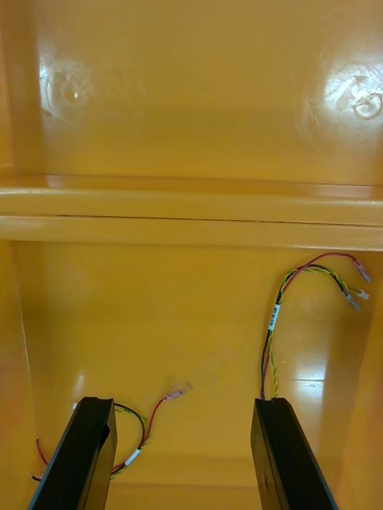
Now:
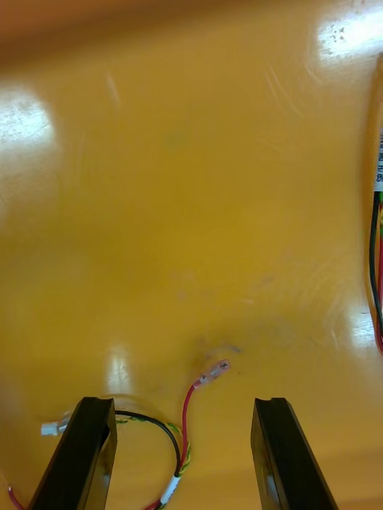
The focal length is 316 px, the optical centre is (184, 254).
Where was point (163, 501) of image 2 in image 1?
[126, 463]
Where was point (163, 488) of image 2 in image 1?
[128, 455]
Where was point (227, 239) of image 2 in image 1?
[198, 333]
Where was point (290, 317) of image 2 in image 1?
[219, 376]
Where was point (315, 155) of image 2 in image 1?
[245, 307]
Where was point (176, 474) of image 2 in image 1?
[139, 448]
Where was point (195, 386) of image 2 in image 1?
[164, 399]
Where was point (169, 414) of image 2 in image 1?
[145, 412]
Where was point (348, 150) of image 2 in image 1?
[260, 308]
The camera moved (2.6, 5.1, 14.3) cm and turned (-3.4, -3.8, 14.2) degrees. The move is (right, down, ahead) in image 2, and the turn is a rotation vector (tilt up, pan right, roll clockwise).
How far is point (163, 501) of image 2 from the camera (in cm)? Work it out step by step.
Same point in image 1: (126, 463)
Lens distortion: too large to triangulate
Depth by eye ≈ 18.1 cm
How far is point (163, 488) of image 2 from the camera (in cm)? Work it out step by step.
Same point in image 1: (128, 455)
Lens distortion: small
Corrected for the turn = (128, 455) rotated by (3.4, 3.8, -14.2) degrees = (197, 434)
Disparity in y = 434 − 488 = -54 px
Pixels from centre = 434 − 254 = 180 px
Depth = (focal length × move down − pixels from centre × move ahead) ÷ disparity = (316 × 5.1 − 180 × 14.3) ÷ (-54) = (1611.6 − 2574) ÷ (-54) = -962.4 ÷ (-54) = 17.8 cm
